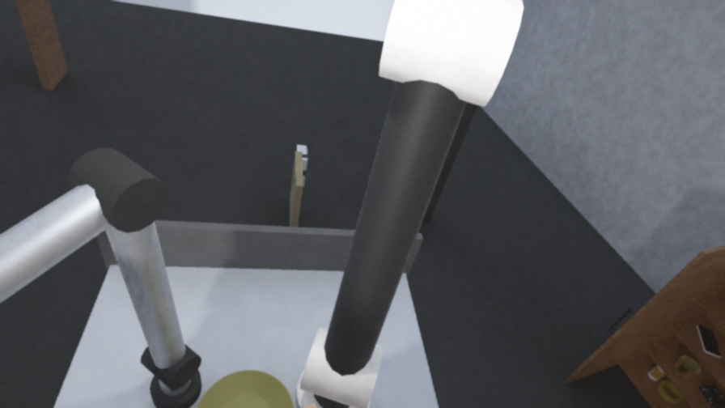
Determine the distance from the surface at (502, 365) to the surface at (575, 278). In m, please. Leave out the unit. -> 0.86
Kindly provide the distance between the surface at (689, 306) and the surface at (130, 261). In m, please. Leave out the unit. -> 2.13
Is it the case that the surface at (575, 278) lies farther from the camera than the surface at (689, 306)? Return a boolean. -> True
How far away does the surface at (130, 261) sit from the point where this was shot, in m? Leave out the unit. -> 0.50
